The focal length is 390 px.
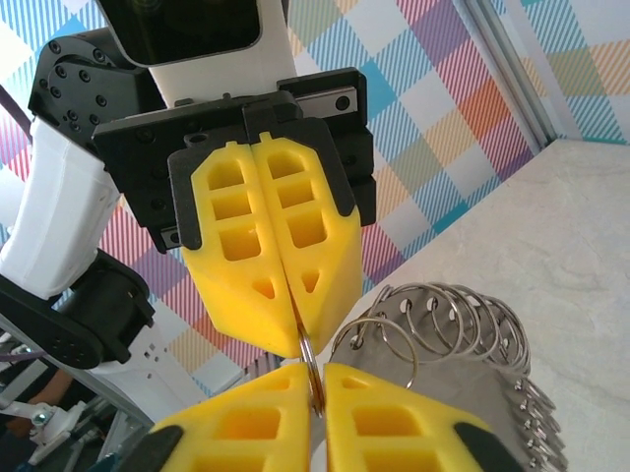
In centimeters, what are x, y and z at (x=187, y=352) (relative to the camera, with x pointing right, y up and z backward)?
(-26.1, -24.5, -82.0)

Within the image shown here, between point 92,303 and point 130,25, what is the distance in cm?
32.4

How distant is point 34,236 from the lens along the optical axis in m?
0.300

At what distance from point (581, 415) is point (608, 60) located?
501 millimetres

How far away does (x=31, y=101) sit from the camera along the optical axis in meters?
0.227

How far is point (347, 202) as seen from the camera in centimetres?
11.2

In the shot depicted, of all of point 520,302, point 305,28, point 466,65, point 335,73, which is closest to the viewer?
point 335,73

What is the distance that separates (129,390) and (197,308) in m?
0.383

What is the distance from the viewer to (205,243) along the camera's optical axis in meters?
0.106

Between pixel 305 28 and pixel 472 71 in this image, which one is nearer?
pixel 305 28

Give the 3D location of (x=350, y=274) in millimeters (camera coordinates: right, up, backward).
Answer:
(12, -11, -110)

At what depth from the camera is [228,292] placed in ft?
0.327

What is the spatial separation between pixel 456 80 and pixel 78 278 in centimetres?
71.1

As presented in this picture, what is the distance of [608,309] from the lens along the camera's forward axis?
437mm

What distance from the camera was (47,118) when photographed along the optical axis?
23.1 cm

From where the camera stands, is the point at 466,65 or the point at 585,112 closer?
the point at 585,112

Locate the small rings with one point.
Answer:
[443,315]

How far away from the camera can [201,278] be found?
0.337 ft
